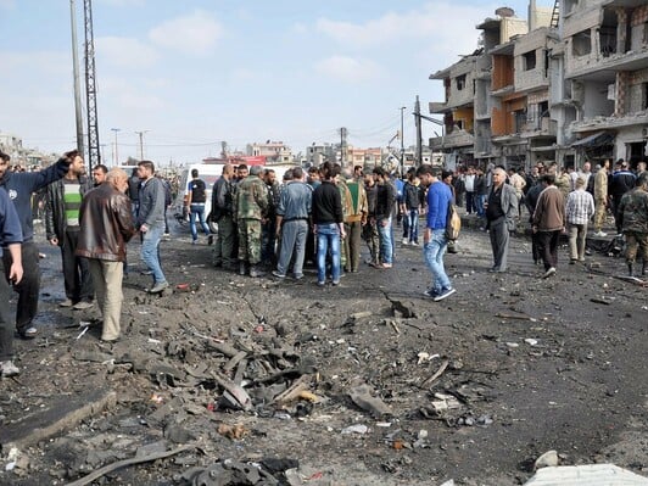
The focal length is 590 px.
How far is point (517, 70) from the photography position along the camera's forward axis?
3868 centimetres

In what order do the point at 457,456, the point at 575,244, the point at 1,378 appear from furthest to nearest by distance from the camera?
the point at 575,244 → the point at 1,378 → the point at 457,456

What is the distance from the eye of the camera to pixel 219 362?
258 inches

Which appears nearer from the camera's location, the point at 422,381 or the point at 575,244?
the point at 422,381

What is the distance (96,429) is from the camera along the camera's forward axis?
453 cm

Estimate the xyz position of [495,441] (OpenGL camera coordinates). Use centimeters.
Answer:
(127, -147, -435)

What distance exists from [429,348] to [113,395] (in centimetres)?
328

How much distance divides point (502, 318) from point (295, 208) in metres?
3.81

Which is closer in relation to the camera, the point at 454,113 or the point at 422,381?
the point at 422,381

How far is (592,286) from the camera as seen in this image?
968 centimetres

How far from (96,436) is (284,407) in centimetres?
160

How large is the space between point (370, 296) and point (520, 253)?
239 inches

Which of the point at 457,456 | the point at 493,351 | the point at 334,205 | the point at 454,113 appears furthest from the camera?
the point at 454,113

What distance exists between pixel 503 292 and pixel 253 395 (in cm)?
504

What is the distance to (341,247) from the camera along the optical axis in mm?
10543

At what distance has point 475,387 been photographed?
17.7 feet

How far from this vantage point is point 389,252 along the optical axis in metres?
11.5

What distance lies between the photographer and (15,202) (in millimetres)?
6398

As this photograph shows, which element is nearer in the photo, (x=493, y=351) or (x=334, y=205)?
(x=493, y=351)

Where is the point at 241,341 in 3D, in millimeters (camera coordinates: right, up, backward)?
(-1010, -1214, -7292)

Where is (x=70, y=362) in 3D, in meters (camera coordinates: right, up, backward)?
(-2.43, -1.14, -5.72)

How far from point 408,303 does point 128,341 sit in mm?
3521

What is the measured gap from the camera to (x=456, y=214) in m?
8.65
